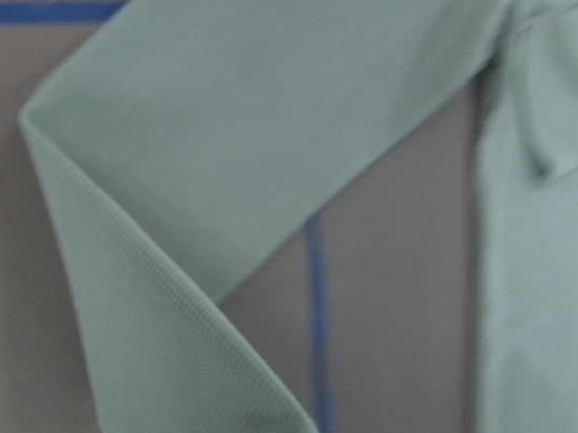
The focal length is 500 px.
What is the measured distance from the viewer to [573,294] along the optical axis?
352mm

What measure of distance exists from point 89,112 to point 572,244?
12.48 inches

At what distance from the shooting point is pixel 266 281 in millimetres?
251

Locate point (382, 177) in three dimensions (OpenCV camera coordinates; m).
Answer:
(0.051, -0.021, 0.270)

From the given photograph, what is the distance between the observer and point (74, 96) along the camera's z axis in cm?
19.8

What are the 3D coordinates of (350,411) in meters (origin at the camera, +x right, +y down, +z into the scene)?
(0.035, 0.111, 0.286)

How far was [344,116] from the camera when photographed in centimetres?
25.4

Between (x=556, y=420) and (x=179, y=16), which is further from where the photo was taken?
(x=556, y=420)

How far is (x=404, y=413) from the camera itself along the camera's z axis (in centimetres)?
30.4

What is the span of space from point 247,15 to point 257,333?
0.154 meters

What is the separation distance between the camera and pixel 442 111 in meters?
0.279

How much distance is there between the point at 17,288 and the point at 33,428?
0.205ft

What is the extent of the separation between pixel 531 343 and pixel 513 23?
208 millimetres

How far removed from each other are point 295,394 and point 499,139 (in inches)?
7.54

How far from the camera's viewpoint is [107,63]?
20.1 cm

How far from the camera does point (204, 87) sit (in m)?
0.219

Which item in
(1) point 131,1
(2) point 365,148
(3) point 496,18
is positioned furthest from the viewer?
(3) point 496,18

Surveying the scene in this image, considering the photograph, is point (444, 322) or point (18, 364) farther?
point (444, 322)

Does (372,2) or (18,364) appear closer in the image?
(18,364)

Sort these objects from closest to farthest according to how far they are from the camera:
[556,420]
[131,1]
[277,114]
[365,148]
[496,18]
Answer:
1. [131,1]
2. [277,114]
3. [365,148]
4. [496,18]
5. [556,420]

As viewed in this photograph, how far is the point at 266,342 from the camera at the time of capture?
0.256 metres

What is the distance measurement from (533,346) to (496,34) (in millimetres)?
206

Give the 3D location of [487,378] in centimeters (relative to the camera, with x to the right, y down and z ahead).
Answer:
(12.9, 10.5, 32.7)
